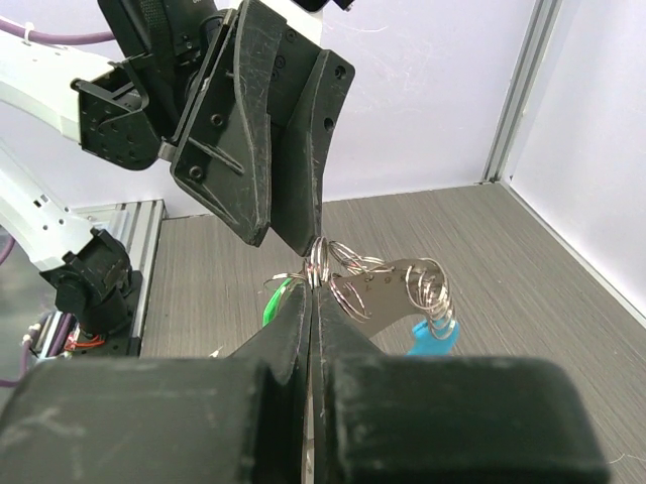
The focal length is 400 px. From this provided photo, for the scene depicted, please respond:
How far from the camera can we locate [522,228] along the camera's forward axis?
0.735 metres

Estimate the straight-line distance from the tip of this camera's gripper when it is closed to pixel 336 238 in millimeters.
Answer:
565

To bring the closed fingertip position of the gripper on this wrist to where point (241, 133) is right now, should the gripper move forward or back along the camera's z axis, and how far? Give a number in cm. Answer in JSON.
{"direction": "forward", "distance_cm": 4.4}

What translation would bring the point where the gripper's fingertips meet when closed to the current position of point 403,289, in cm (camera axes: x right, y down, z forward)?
(4.0, 0.1, 2.7)

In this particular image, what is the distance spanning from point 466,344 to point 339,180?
43.9cm

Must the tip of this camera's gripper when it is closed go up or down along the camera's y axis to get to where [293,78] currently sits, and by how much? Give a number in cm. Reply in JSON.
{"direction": "up", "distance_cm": 11.0}

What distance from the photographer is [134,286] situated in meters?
0.609

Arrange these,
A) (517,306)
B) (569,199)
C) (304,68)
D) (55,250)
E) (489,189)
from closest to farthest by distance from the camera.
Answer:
(304,68), (55,250), (517,306), (569,199), (489,189)

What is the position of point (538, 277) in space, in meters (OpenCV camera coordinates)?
(0.358, 0.051, 0.637)

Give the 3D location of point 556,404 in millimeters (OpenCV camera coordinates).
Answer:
(20, 13, 32)

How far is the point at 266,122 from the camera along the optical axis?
0.186 m

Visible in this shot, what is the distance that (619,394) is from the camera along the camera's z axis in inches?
19.07

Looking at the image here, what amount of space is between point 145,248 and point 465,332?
538 mm

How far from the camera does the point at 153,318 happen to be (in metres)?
0.577

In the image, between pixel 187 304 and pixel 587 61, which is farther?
pixel 587 61

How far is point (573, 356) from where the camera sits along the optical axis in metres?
0.526

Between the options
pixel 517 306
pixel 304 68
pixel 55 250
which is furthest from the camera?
pixel 517 306

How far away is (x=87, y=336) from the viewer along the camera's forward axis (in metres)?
0.530

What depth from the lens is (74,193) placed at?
759 millimetres

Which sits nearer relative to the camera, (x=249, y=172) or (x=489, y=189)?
(x=249, y=172)

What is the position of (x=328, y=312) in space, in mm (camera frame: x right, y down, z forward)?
(3, 19, 112)

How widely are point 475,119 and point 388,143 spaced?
7.47 inches

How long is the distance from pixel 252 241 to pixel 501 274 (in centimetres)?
58.0

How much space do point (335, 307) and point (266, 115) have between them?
110mm

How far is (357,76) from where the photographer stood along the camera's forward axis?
0.710 m

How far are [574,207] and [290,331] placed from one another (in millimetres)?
762

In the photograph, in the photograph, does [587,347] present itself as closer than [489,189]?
Yes
